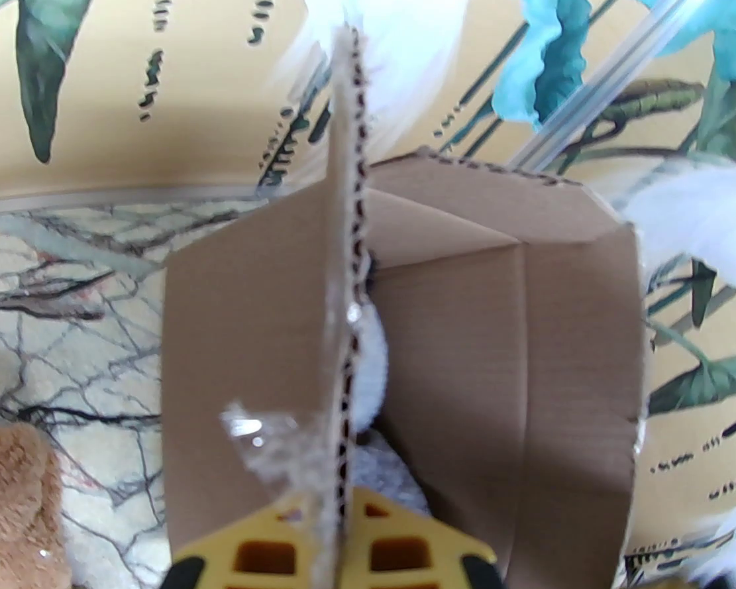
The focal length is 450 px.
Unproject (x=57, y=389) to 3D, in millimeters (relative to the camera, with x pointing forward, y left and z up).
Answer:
(287, 251, -79)

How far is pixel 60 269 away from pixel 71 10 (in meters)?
0.233

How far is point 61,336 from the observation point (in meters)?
0.308

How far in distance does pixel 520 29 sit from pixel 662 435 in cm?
59.0

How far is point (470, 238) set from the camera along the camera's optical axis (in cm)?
21.4

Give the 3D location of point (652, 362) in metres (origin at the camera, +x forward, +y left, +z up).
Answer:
(0.542, -0.425, -0.102)

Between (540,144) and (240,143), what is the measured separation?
18.35 inches

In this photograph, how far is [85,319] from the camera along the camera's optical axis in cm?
32.7

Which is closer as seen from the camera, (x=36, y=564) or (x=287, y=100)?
(x=36, y=564)

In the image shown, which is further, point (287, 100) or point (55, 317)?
point (287, 100)

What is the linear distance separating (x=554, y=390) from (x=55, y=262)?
1.343 ft

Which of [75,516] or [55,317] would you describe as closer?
[75,516]

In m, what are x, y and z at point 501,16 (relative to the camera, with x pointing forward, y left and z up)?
(0.388, -0.152, 0.298)

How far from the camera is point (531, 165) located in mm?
670

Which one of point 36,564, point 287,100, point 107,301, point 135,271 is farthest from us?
point 287,100

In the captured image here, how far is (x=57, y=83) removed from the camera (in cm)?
26.7

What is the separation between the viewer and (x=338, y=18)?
1.113 ft

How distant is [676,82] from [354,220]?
647 mm

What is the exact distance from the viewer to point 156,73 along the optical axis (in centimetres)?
31.4

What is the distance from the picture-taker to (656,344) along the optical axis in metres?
0.534

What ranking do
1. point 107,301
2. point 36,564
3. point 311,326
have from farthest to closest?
point 107,301, point 36,564, point 311,326

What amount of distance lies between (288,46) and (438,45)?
0.532ft

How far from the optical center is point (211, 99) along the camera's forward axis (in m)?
0.369
